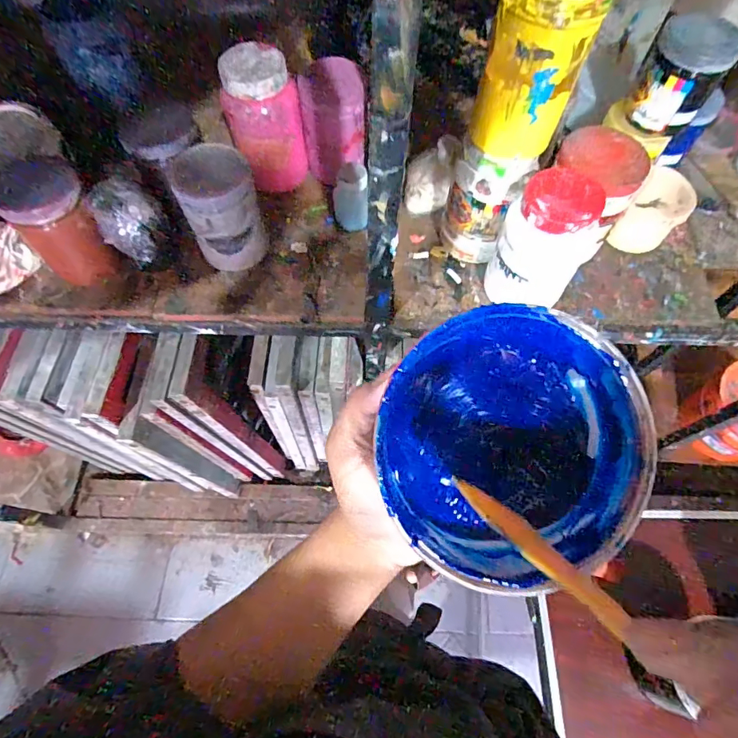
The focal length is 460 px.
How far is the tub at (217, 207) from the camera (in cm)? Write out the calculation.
Edge pixels: (194, 145), (253, 267)
True size ≈ 17.0 cm
Apparent size = √((253 - 194)² + (267 - 145)²) = 136 px
Distance from the camera = focal length · true size / apparent size = 460 · 17.0 / 136 = 57.5 cm
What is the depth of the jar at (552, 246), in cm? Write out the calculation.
Edge pixels: (573, 169), (523, 304)
True size ≈ 17.1 cm
Apparent size = √((573 - 523)² + (304 - 169)²) = 144 px
Distance from the camera = focal length · true size / apparent size = 460 · 17.1 / 144 = 54.6 cm
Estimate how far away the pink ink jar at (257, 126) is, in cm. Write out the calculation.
Edge pixels: (250, 42), (273, 193)
True size ≈ 20.8 cm
Apparent size = √((273 - 250)² + (193 - 42)²) = 153 px
Distance from the camera = focal length · true size / apparent size = 460 · 20.8 / 153 = 62.5 cm
